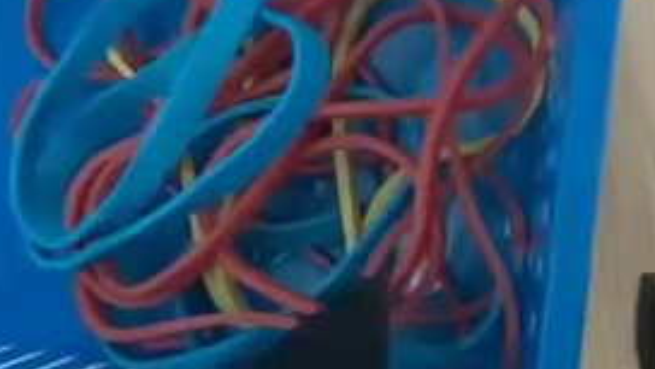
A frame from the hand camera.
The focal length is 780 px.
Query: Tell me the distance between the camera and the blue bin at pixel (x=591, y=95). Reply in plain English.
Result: That's 7.8 cm.
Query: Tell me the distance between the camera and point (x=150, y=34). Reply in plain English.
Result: That's 16.5 cm.
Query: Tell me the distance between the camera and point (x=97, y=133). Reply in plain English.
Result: That's 16.1 cm.
